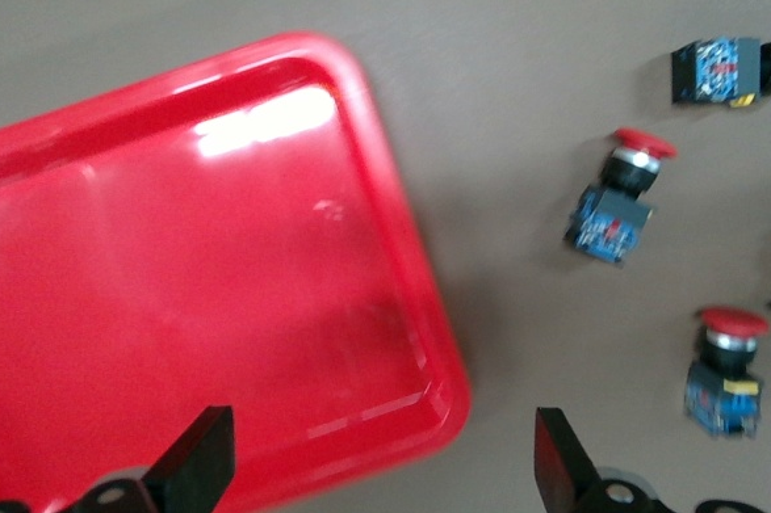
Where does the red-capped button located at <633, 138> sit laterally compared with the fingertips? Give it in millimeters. From here, 136 mm right.
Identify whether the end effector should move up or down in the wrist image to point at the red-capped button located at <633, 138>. Head up to aim at the red-capped button located at <633, 138>.
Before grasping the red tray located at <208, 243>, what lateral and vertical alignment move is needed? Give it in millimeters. Approximately 120 mm left and 38 mm up.
